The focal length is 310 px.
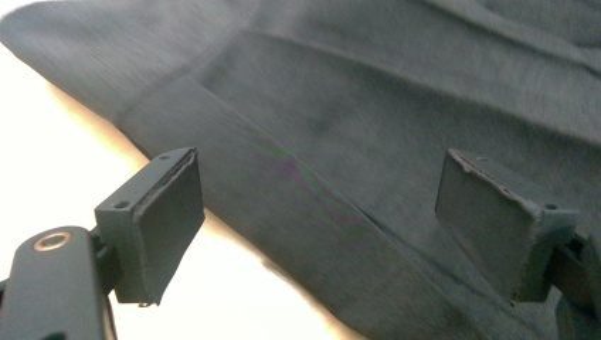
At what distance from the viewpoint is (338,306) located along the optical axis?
0.132m

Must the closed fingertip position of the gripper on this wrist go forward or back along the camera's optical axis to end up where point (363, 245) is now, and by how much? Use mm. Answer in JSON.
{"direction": "forward", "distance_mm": 31}

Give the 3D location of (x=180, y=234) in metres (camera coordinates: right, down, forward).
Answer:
(-0.034, 0.019, 0.088)

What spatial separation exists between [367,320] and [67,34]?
24.7cm

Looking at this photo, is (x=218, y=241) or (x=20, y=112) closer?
(x=218, y=241)

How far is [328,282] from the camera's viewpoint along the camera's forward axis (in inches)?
5.37

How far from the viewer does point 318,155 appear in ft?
0.576

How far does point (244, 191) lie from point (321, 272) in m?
0.055

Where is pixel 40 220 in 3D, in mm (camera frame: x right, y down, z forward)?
(-137, 27, 161)

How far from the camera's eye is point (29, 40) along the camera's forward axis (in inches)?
7.69

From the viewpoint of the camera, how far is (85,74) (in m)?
0.181

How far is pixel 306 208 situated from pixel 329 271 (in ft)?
0.104

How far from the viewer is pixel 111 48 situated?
0.195 meters

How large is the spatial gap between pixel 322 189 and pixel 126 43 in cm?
16.2

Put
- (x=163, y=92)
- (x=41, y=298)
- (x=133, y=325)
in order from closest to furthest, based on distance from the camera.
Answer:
(x=41, y=298) → (x=133, y=325) → (x=163, y=92)

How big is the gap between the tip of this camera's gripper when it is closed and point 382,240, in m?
0.050

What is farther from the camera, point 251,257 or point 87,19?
point 87,19

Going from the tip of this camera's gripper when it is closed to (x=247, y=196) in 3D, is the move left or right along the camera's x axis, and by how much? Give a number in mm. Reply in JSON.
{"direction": "left", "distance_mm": 37}

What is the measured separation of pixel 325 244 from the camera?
14.4cm

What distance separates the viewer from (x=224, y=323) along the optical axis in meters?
0.131

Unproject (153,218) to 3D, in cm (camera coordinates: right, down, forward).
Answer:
(-3.5, 1.2, 7.4)

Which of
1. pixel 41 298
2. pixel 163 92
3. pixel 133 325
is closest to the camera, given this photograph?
pixel 41 298

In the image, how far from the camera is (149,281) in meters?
0.072

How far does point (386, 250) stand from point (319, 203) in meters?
0.038

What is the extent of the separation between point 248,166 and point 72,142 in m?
0.118

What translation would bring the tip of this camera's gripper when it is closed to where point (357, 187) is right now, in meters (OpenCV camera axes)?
(0.021, 0.003, 0.052)

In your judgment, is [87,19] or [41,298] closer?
[41,298]
